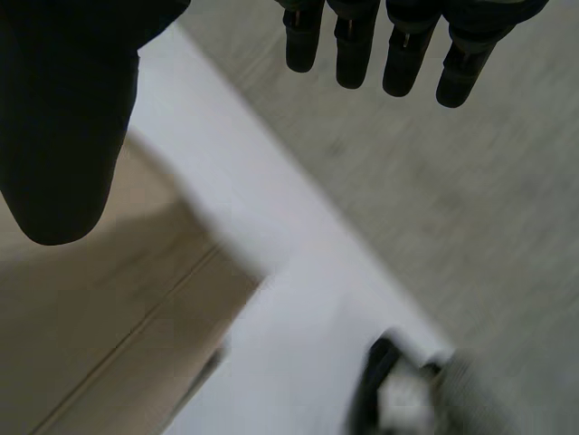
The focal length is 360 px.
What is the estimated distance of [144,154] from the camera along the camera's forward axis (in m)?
0.337

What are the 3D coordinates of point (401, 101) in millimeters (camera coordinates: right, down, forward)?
(179, -175, 553)

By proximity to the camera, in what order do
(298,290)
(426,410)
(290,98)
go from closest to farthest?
(426,410) → (298,290) → (290,98)

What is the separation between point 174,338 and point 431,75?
0.503 meters

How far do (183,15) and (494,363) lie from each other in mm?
824

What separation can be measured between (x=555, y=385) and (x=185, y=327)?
0.632 meters

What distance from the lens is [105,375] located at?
0.196 metres

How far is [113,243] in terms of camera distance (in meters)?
0.252

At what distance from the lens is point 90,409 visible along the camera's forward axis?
0.181m

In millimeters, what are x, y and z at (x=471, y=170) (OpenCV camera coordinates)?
(283, -67, 541)

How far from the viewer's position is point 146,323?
232 millimetres

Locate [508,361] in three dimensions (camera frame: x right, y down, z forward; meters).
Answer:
(0.372, 0.245, 0.590)

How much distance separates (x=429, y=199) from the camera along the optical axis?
57.4cm

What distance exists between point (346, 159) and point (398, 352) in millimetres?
342

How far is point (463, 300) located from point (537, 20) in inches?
16.57

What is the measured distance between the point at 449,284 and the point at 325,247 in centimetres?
24.9

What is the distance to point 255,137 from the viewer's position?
57.6 cm

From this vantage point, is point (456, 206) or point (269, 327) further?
point (456, 206)

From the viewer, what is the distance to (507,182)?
1.731ft

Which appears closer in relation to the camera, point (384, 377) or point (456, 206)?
point (384, 377)

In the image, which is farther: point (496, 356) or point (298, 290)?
point (496, 356)

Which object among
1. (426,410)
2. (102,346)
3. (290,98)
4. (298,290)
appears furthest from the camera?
(290,98)

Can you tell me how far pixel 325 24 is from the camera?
22.26 inches
